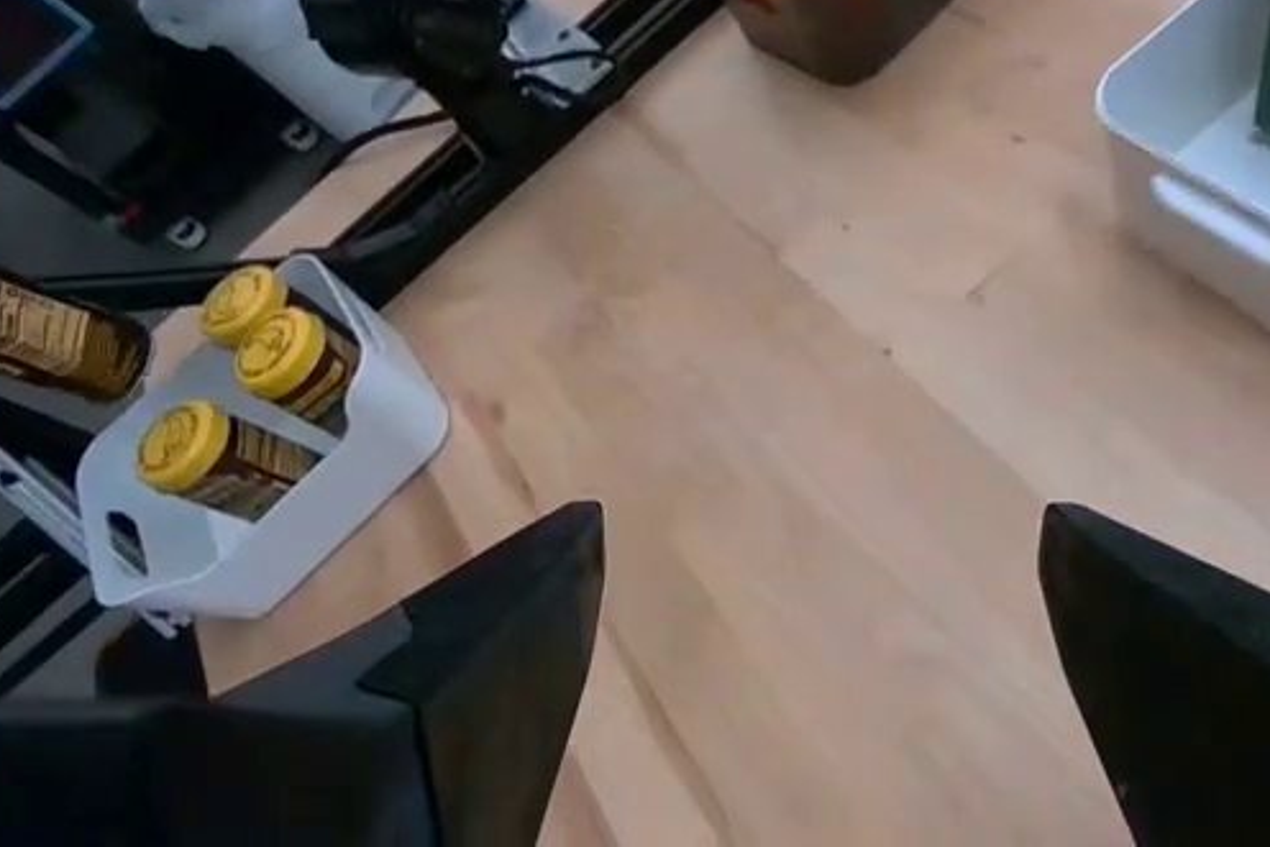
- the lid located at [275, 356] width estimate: 5.1 cm
